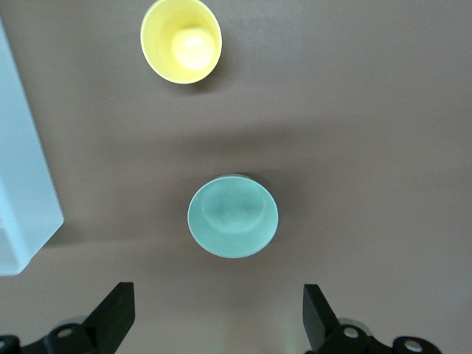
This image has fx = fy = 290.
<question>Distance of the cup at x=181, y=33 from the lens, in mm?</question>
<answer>Its depth is about 328 millimeters.</answer>
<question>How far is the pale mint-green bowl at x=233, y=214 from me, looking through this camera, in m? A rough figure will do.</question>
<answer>0.42 meters from the camera.</answer>
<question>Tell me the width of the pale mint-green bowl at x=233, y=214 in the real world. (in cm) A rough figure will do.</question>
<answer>It's about 13 centimeters across.</answer>
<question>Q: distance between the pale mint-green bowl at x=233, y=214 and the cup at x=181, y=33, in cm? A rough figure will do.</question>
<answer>Roughly 25 centimeters in a straight line.</answer>
